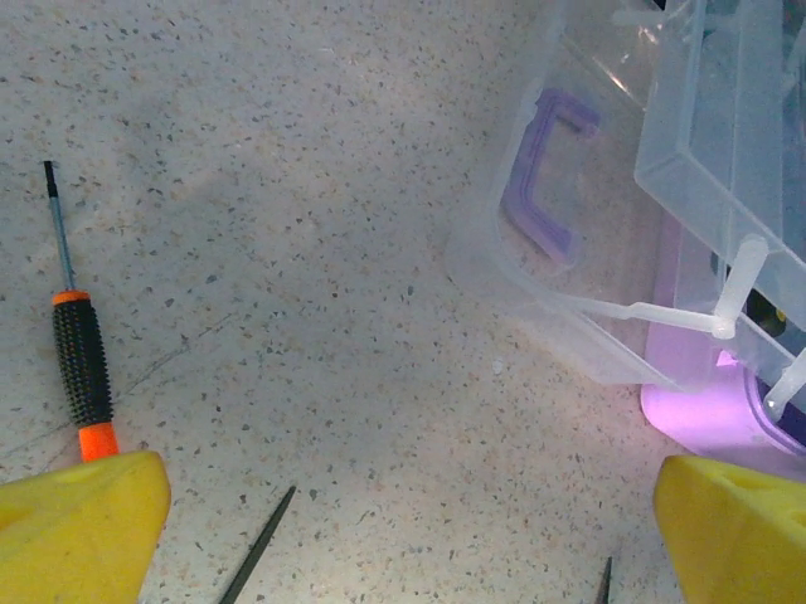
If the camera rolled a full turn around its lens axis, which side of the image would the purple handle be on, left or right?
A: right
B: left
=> A
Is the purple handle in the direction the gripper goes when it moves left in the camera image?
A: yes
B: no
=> B
